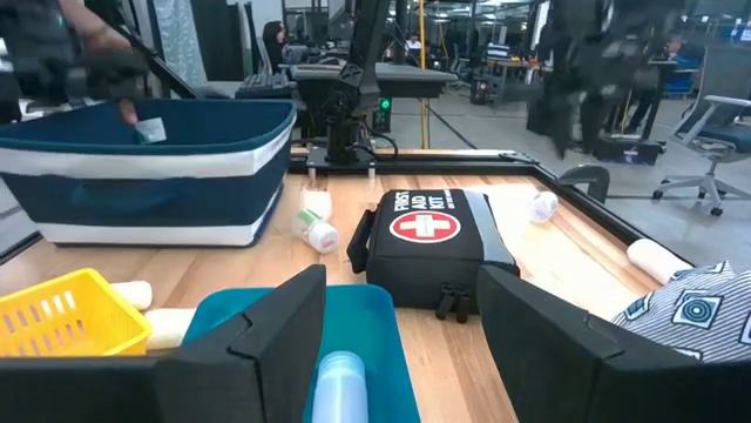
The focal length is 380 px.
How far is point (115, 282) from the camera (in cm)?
37.2
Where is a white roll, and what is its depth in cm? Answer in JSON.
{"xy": [650, 257], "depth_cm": 41.2}
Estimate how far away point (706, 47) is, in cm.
257.4
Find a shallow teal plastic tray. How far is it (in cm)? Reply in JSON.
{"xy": [360, 329], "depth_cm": 27.6}
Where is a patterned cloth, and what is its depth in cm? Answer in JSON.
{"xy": [692, 316], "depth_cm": 19.7}
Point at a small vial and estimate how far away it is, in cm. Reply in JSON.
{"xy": [313, 229], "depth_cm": 43.4}
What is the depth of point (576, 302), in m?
0.368
